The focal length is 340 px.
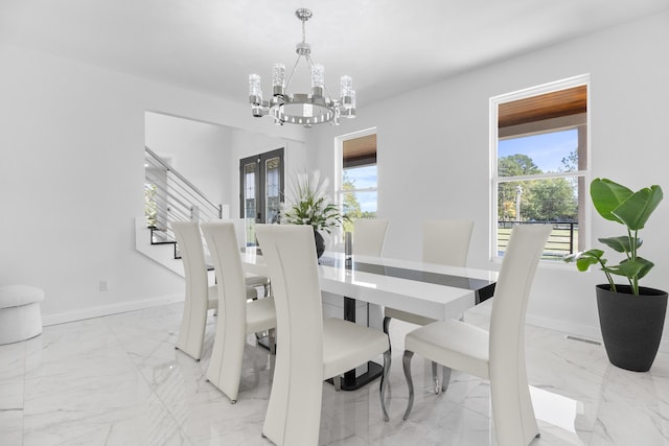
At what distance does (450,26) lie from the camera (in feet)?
9.21

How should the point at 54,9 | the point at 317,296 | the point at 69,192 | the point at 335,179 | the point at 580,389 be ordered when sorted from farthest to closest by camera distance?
the point at 335,179 > the point at 69,192 > the point at 54,9 > the point at 580,389 > the point at 317,296

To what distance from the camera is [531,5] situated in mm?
2521

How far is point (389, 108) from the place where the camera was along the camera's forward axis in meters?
4.57

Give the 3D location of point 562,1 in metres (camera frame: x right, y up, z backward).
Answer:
(1.68, 1.63, -2.48)

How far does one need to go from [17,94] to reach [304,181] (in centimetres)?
298

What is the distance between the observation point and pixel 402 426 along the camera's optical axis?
1707 millimetres

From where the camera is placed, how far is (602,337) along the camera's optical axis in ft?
8.76

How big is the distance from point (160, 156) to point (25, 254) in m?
3.75

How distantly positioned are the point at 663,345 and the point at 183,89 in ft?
17.7

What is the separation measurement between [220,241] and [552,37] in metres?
3.31

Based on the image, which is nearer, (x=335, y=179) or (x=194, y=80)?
(x=194, y=80)

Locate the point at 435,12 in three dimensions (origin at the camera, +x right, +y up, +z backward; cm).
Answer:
(78, 163, -259)

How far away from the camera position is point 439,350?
5.23 ft

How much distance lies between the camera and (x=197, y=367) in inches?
93.7

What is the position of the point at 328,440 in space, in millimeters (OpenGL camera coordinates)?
(-27, -1039, -1609)

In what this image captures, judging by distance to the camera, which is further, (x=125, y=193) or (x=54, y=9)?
(x=125, y=193)

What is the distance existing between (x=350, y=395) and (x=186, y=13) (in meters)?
2.98

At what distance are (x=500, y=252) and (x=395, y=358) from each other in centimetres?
189

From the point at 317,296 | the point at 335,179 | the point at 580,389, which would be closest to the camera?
the point at 317,296

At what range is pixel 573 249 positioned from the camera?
321 centimetres

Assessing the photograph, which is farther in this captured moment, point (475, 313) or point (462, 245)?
point (475, 313)

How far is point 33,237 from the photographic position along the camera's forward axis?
325 centimetres
